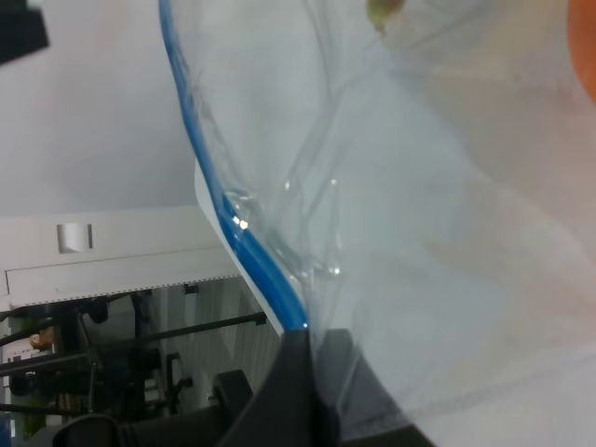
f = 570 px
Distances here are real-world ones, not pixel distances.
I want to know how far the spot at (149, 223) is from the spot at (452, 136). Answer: about 1058 millimetres
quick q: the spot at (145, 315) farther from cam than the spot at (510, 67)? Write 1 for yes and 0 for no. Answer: 1
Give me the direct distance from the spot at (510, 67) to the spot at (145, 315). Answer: about 4311 millimetres
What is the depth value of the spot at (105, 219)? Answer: about 1226 millimetres
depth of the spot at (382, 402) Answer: about 91 millimetres
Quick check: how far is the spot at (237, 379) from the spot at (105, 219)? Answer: about 766 millimetres
